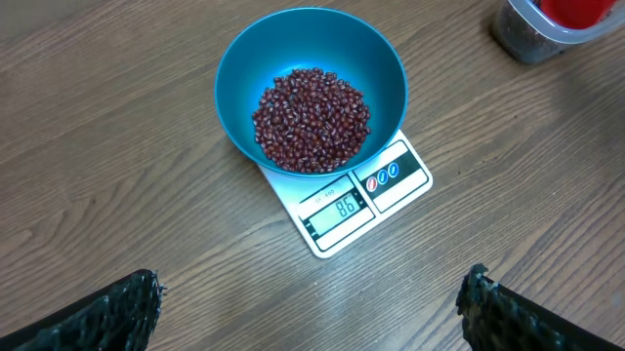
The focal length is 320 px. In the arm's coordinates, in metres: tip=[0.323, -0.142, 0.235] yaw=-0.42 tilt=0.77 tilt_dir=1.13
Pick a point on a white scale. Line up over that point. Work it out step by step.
White scale: at (341, 211)
Where the gripper would land: (307, 283)
Offset right in the image ≈ 0.034 m
Offset up in the image ≈ 0.072 m
Image right, in the arm's axes = (cos(yaw), sin(yaw)) = (cos(-0.42), sin(-0.42)) = (0.913, -0.408)
Image up, in the arm's axes = (-sin(yaw), cos(yaw)) = (0.408, 0.913)
Move = offset right × image right + offset up × image up = 0.034 × (0.913, -0.408) + 0.072 × (0.408, 0.913) = (0.060, 0.052) m
New position = tip + move = (0.323, -0.142) + (0.060, 0.052) = (0.383, -0.090) m
Distance to move = √(0.060² + 0.052²) = 0.079 m
Lined up already (within 0.02 m)? 0.079 ≥ 0.02, so no
